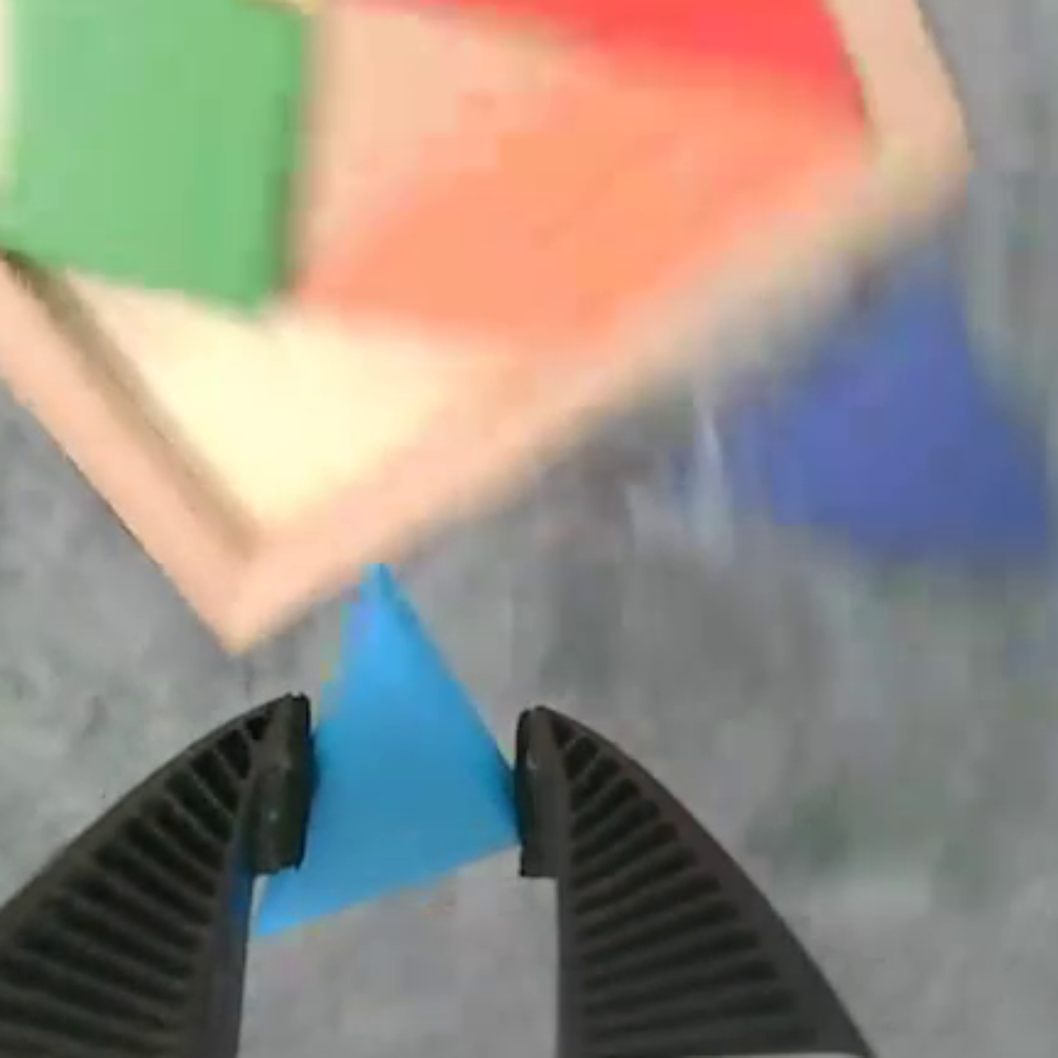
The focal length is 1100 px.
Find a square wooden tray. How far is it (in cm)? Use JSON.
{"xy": [275, 454], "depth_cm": 15.9}
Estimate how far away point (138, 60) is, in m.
0.132
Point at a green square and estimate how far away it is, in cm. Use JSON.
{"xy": [150, 160], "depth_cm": 13.6}
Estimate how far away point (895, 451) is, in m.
0.161
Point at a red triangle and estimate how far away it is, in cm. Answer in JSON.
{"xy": [770, 23], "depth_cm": 13.2}
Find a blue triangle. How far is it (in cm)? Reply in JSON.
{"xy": [890, 446], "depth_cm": 16.1}
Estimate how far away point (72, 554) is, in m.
0.166
